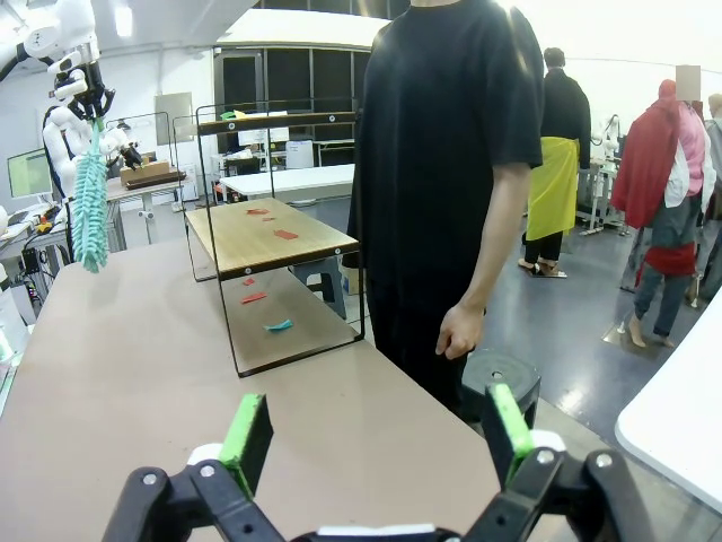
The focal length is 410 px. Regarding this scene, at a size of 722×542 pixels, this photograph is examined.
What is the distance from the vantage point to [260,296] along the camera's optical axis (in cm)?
80.2

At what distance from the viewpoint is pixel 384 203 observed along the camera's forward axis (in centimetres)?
77.1

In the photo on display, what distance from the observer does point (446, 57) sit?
0.58m

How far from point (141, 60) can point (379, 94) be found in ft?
20.02

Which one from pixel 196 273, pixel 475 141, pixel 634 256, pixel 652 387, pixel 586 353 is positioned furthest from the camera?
pixel 634 256

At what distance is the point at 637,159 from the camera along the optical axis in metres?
1.69

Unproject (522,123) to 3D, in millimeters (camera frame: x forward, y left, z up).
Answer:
(550, -247, 242)

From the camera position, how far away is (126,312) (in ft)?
2.40

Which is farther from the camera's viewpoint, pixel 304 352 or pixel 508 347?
pixel 508 347

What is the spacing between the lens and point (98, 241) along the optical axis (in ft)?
2.36

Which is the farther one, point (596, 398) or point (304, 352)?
point (596, 398)

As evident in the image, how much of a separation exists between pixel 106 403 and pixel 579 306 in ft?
8.85

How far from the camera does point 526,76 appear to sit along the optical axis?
1.735ft

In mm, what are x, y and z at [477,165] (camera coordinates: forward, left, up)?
(638, -196, 196)

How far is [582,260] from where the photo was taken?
3.24 m

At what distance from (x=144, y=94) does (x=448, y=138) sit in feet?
20.32

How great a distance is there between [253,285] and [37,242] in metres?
1.93

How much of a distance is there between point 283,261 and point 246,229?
16.7 cm

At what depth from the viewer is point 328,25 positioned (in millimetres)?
5810

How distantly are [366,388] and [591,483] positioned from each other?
1.517ft

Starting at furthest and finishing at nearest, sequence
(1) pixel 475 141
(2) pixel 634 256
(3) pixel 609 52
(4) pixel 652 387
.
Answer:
1. (3) pixel 609 52
2. (2) pixel 634 256
3. (1) pixel 475 141
4. (4) pixel 652 387

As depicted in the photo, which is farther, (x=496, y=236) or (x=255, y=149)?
(x=255, y=149)

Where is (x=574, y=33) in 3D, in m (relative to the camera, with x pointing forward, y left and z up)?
(4.294, -2.970, 3.454)
